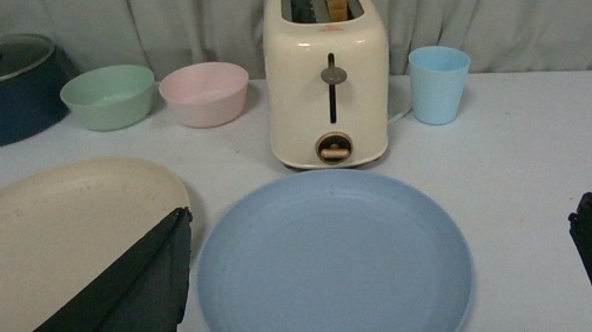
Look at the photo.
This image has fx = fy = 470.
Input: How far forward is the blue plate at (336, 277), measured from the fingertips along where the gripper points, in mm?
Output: 191 mm
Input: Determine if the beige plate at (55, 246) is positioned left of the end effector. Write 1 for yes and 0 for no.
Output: 1
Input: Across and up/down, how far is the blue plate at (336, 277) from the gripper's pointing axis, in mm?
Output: 1 mm right / 251 mm down
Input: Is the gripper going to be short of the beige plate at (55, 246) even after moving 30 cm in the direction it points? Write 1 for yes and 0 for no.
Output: 0
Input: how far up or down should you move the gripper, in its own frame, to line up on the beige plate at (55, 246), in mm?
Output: 261 mm down
